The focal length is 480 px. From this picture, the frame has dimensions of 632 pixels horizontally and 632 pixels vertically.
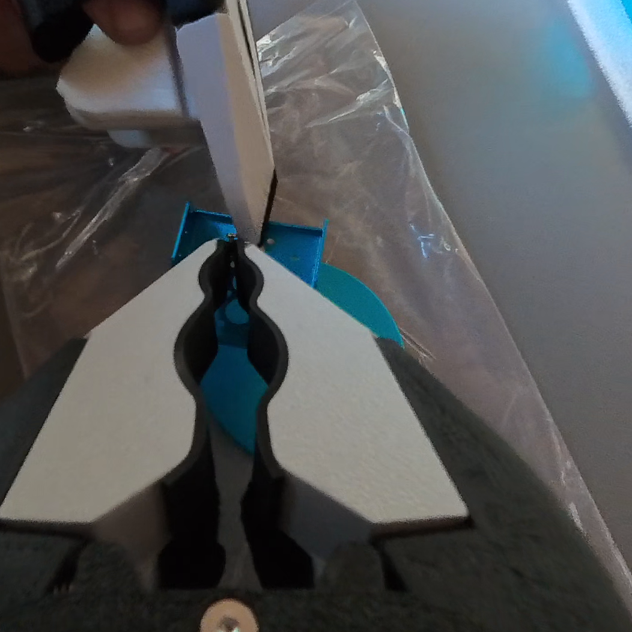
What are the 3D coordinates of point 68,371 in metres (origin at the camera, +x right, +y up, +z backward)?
(-0.045, -0.010, -0.082)

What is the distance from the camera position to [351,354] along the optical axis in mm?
94

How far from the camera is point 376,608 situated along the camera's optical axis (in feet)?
0.178

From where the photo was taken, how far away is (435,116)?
24.1cm

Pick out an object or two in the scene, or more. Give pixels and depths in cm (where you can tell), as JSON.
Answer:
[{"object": "disc", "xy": [357, 308]}, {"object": "bracket", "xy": [298, 252], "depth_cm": 15.2}]

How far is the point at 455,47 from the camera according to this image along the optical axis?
10.25 inches

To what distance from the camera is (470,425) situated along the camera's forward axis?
8.3 centimetres

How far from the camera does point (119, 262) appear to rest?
17.0 centimetres

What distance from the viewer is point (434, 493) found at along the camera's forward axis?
7.2cm

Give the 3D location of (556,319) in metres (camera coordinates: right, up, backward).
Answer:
(0.097, -0.001, -0.224)

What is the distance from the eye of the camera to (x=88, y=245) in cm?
16.8
